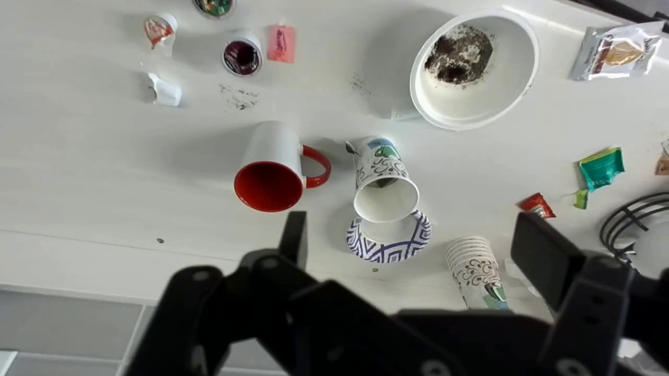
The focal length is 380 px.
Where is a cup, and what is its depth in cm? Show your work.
Location: (270, 181)
Edge pixels: (249, 206), (300, 143)
Apparent size = √((300 - 249)² + (206 - 143)²) = 81 px
Actual size ≈ 11.3 cm
Depth = focal length · actual size / apparent size = 380 · 11.3 / 81 = 53.0 cm
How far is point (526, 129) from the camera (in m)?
0.575
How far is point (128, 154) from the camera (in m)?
0.583
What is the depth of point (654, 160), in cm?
62.2
